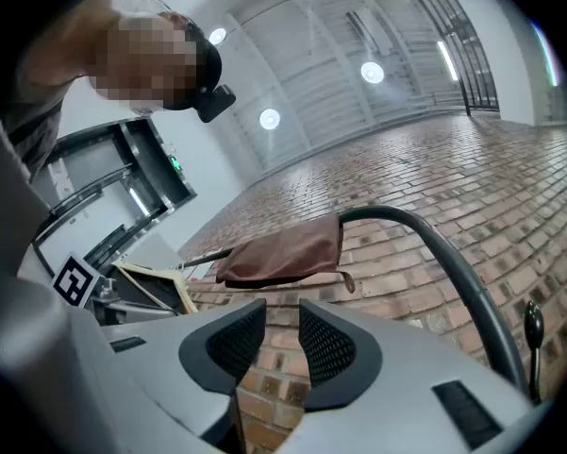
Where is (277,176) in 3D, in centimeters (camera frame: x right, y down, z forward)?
(-11.8, -103.1, 283.2)

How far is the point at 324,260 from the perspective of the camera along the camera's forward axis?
0.20 meters

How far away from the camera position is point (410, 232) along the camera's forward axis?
1.217 feet

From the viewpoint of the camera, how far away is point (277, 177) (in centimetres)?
269.5

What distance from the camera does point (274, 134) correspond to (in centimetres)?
387.9

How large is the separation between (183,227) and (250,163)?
9.591 feet

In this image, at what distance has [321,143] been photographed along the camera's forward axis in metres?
3.80

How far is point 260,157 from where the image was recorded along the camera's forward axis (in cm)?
431.6

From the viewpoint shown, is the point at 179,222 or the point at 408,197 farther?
the point at 179,222

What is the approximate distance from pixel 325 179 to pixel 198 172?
109.12 inches

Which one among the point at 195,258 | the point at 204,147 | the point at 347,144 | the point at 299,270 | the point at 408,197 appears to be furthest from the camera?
the point at 204,147

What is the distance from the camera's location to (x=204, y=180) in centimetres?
280.6

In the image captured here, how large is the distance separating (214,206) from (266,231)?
2.50 m

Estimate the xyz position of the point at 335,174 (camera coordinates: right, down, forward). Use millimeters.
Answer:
(476, -487, 1218)

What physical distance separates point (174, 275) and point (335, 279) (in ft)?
1.99

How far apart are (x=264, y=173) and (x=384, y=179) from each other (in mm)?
4105

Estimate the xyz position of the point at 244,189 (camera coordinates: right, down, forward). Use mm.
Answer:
(-1122, -1094, 3975)

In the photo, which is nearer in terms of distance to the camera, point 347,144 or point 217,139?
point 347,144

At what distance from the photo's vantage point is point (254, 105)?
3.48 meters

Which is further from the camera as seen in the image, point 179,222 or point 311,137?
point 311,137

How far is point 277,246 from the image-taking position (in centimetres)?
27.4

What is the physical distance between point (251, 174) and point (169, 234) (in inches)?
120.19

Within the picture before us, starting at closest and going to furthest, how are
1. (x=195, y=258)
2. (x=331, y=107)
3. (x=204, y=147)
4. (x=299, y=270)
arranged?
(x=299, y=270), (x=195, y=258), (x=204, y=147), (x=331, y=107)
